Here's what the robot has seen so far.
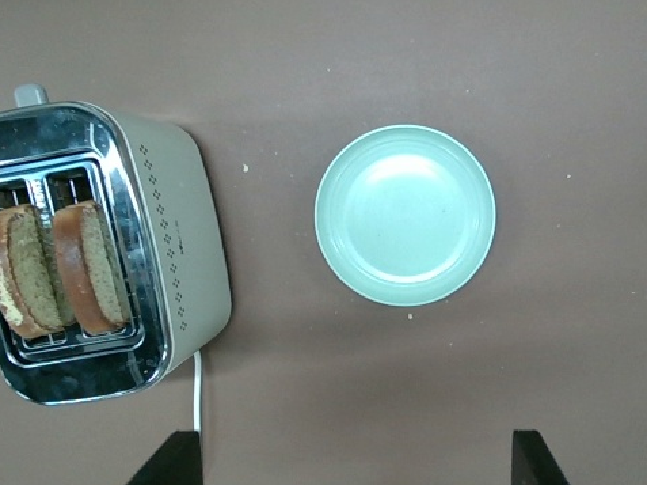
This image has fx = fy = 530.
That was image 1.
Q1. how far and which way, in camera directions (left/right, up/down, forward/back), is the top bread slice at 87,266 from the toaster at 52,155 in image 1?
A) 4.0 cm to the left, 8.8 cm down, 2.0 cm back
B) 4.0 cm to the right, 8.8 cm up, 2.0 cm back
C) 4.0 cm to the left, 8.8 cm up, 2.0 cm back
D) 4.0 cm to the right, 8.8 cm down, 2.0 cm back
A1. D)

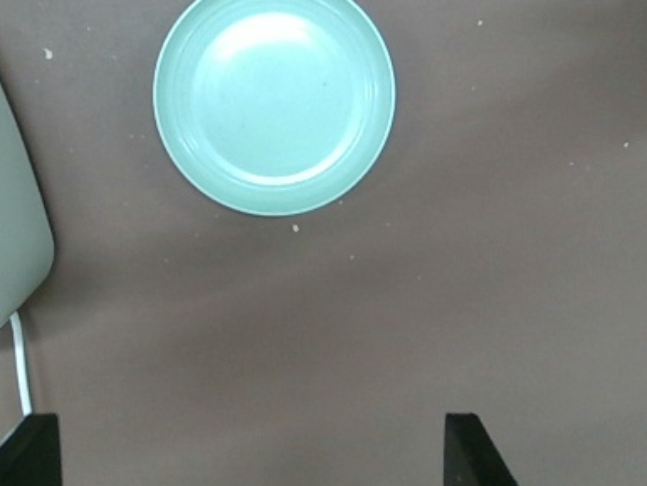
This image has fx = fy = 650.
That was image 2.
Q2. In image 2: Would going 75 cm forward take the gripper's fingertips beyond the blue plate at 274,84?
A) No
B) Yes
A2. B)

